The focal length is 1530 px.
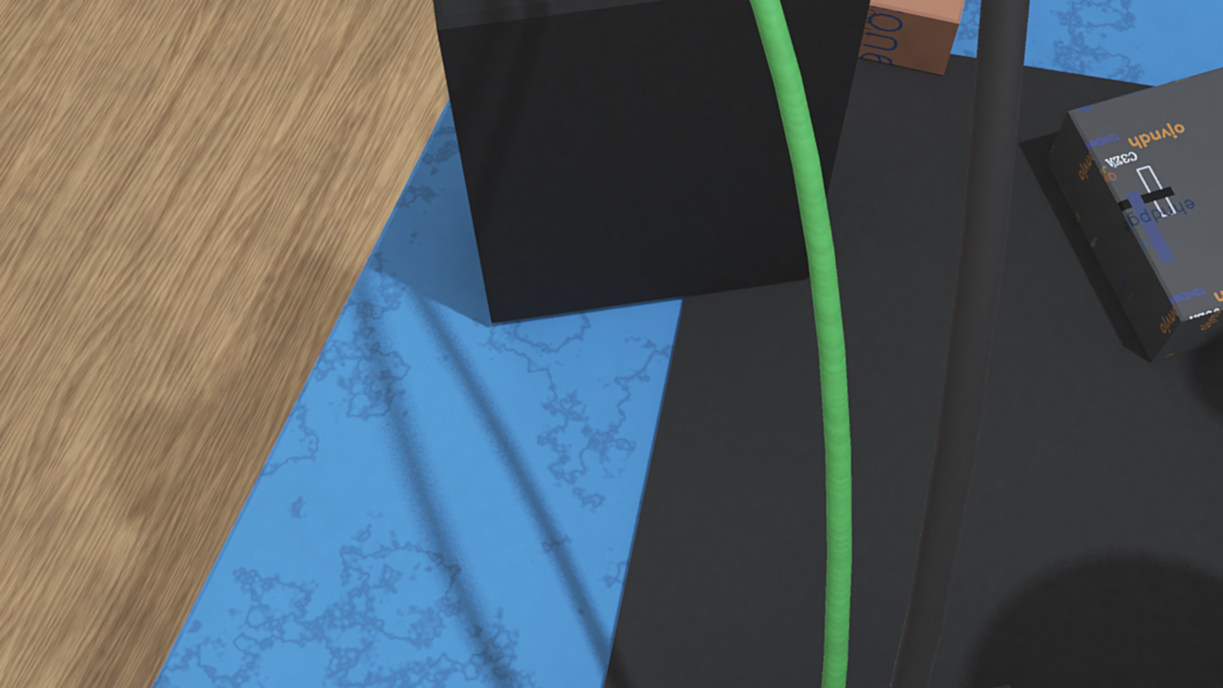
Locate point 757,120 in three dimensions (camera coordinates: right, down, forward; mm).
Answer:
(36, -56, 381)

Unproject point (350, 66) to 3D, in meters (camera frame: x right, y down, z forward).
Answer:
(-0.250, -0.266, 1.465)

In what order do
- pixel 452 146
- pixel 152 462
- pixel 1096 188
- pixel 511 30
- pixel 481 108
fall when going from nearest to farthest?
pixel 511 30 → pixel 481 108 → pixel 1096 188 → pixel 452 146 → pixel 152 462

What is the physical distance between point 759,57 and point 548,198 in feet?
0.237

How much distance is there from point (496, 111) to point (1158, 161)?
8.17 inches

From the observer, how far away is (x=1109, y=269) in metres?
0.461

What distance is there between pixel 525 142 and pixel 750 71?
5.7 centimetres

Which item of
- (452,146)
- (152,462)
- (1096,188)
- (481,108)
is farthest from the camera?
(152,462)

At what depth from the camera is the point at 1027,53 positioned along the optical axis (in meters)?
0.504

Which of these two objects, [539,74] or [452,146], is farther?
[452,146]

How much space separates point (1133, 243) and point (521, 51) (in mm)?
202

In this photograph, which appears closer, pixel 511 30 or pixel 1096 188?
pixel 511 30

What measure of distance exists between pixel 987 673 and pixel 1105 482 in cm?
6.7

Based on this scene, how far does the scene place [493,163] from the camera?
0.380m

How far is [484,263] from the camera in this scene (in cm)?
42.5

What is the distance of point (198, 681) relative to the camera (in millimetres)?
418

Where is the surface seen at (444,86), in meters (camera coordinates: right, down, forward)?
(-0.159, -0.245, 1.454)

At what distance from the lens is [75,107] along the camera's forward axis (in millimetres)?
1449

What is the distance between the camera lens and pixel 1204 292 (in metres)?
0.430

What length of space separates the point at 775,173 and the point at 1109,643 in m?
0.157

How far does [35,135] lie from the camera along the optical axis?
1.435 m

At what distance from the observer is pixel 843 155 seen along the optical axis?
0.485 meters
